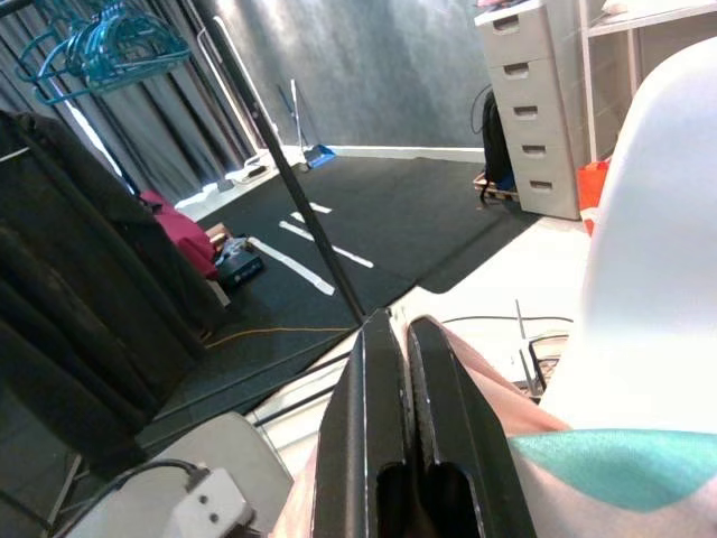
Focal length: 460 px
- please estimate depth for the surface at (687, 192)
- Approximately 500 mm.
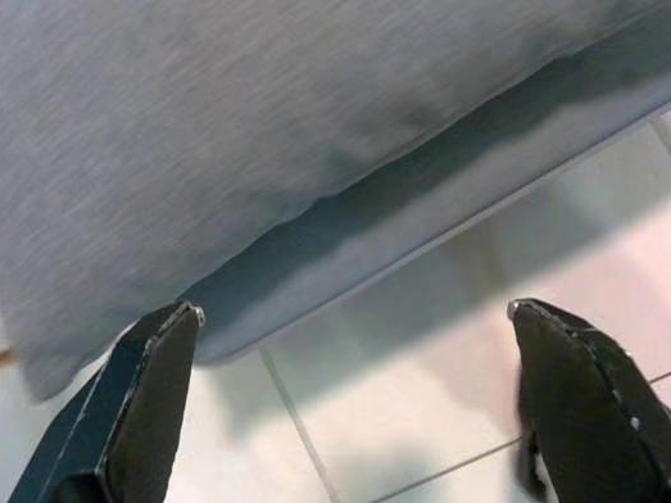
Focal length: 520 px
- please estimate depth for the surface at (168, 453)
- Approximately 89 mm.
